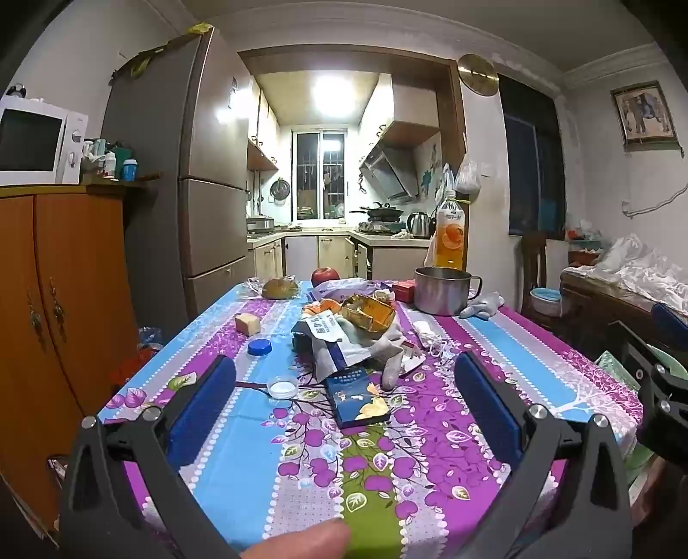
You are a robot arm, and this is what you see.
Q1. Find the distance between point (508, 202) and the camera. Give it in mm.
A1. approx. 1504mm

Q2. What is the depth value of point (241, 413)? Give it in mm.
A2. approx. 259mm

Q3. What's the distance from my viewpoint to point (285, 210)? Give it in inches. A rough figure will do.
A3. approx. 137in

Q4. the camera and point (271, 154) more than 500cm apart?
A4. no

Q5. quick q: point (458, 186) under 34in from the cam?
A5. no

